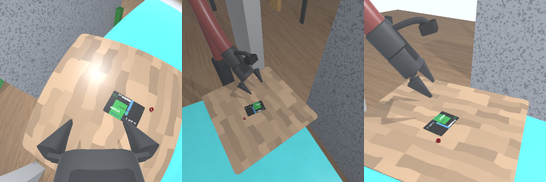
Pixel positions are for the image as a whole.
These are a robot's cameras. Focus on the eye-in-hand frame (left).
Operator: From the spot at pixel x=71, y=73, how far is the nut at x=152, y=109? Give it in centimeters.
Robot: 22.0 cm.
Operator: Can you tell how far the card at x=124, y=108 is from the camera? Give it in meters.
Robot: 0.200 m.
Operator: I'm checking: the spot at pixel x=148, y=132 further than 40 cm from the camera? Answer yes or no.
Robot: No.
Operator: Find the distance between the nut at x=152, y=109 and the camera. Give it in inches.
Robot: 7.5 in.
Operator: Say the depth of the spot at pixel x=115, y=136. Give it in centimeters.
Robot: 18.3 cm.
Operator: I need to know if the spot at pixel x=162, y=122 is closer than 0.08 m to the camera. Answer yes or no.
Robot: No.
